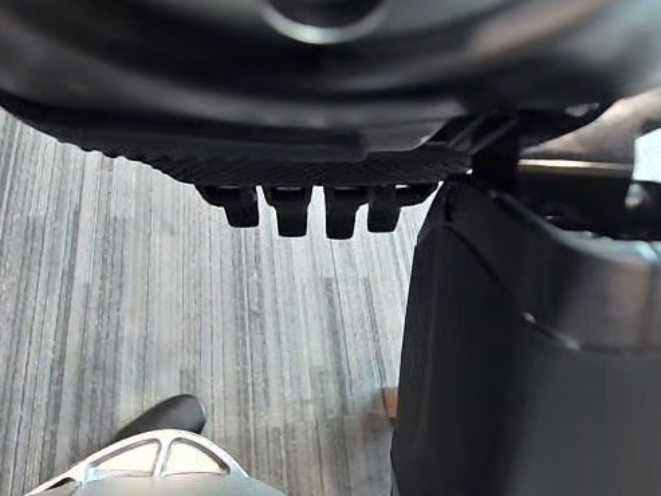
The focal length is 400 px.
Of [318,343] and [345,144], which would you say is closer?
[345,144]

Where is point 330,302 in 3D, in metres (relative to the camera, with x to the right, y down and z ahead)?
(-0.001, 0.093, 0.671)

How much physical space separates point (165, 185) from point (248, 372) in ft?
1.07

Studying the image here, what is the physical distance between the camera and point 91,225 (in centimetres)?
59.0

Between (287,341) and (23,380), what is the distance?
35.5cm

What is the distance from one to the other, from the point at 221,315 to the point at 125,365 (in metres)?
0.15

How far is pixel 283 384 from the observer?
0.60 meters

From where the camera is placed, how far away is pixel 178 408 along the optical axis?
1.713 ft

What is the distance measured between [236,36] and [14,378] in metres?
0.64

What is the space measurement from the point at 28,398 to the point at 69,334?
0.09 metres

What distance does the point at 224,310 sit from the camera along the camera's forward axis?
611mm

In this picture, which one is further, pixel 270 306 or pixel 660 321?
pixel 270 306

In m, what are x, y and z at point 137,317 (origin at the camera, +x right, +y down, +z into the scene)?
(-0.281, 0.101, 0.571)

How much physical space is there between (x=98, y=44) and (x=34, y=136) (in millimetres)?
722

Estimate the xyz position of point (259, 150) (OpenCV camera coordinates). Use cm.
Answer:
(-1.1, -1.5, 6.3)

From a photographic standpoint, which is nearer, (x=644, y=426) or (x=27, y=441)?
(x=644, y=426)

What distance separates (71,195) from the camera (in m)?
0.60

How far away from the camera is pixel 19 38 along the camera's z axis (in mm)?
46

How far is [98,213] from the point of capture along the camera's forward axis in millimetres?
598

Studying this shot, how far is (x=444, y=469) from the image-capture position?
54mm

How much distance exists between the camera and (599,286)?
0.145 ft
